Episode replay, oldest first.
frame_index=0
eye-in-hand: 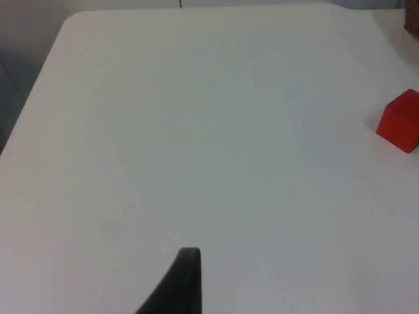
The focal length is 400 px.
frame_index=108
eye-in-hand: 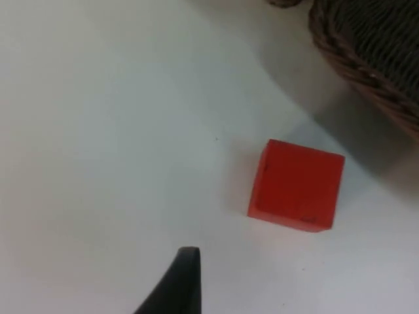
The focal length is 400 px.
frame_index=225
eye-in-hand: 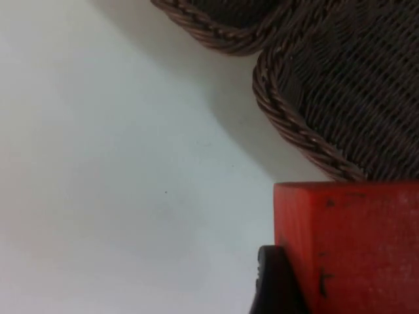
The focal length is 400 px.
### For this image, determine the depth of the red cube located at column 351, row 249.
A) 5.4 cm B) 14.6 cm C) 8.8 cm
C) 8.8 cm

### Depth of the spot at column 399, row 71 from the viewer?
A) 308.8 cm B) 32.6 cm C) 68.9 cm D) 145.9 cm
B) 32.6 cm

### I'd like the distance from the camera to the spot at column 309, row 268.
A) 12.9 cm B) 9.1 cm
B) 9.1 cm

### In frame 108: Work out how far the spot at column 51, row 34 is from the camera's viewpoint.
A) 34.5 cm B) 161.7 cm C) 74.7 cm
A) 34.5 cm

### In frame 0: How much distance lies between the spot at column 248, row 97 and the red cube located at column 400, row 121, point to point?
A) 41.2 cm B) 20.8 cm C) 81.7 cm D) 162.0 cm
B) 20.8 cm

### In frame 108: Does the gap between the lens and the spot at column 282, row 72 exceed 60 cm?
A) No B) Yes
A) No

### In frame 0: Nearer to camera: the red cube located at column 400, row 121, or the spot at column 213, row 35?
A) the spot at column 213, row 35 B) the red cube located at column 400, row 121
B) the red cube located at column 400, row 121

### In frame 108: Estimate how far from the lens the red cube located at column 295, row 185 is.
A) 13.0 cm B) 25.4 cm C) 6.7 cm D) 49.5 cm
B) 25.4 cm

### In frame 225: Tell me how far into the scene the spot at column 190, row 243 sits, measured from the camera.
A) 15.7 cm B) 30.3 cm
B) 30.3 cm

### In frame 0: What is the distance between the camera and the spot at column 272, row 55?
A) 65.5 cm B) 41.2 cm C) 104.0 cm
A) 65.5 cm

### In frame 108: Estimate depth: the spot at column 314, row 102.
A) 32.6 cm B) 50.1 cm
A) 32.6 cm

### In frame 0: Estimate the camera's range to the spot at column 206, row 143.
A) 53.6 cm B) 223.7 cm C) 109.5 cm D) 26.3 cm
A) 53.6 cm

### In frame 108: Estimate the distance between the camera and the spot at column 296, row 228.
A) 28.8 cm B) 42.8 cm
A) 28.8 cm

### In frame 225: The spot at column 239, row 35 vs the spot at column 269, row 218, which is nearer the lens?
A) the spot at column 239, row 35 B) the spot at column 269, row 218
A) the spot at column 239, row 35

